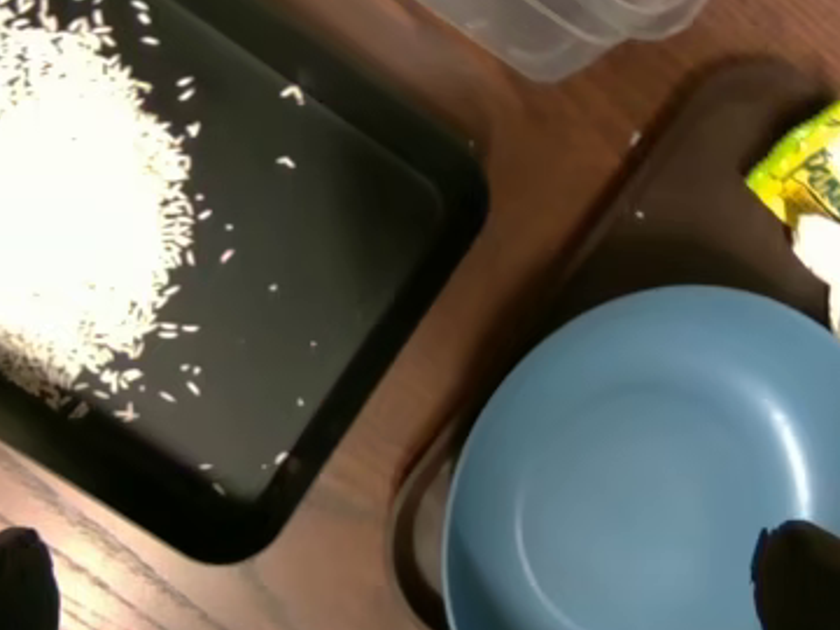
From fingertips to the dark blue plate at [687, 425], what's the distance in mm? Tell me briefly. Answer: Around 279 millimeters, I'd say.
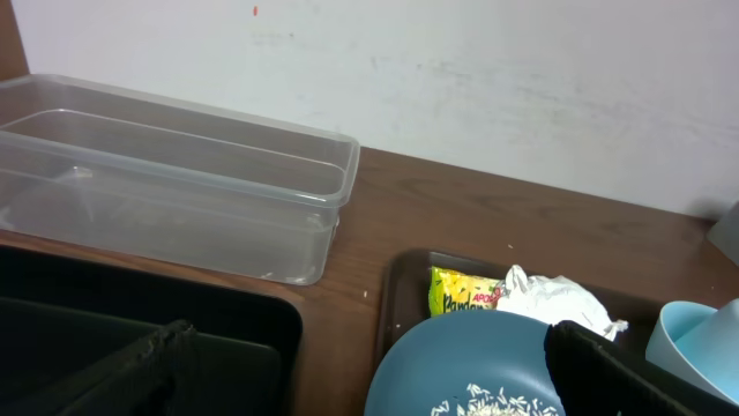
From fingertips to the dark blue plate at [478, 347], what's the distance in mm? Tell me briefly. Answer: Around 216 millimeters, I'd say.
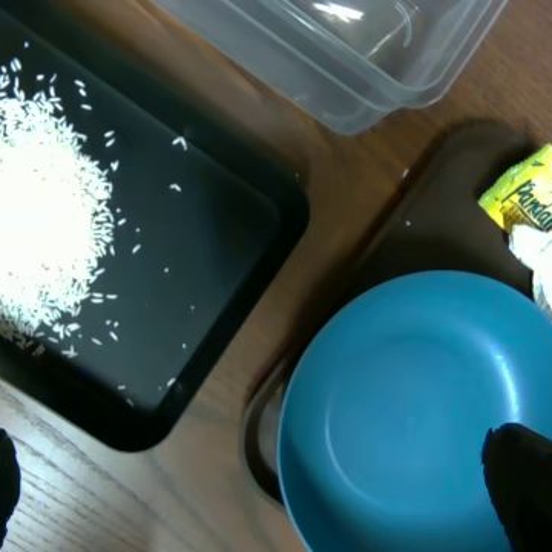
From fingertips to the dark blue plate at [439, 361], what's the distance in mm? Tell me briefly. Answer: Around 279 millimeters, I'd say.
